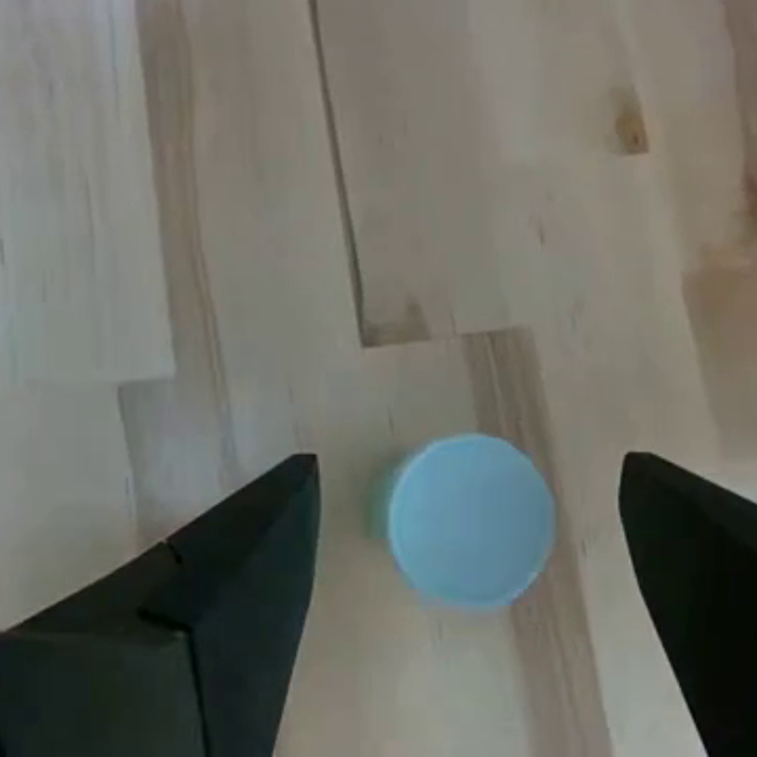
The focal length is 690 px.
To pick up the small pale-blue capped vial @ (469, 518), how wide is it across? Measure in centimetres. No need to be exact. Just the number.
3
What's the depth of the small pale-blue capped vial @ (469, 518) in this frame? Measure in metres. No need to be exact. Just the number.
0.10
